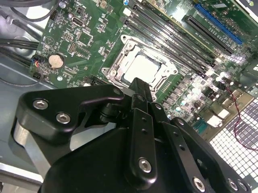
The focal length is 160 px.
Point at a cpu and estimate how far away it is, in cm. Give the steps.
Position in the image: (142, 69)
Endpoints: (130, 65), (153, 79)
Span in the image = √((153 − 130)² + (79 − 65)²) = 27 px
True span ≈ 4.3 cm
Depth = focal length × true span / span in the image = 160 × 4.3 / 27 = 25.5 cm
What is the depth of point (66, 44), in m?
0.226
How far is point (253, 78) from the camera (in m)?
0.248
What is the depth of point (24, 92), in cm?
20.7
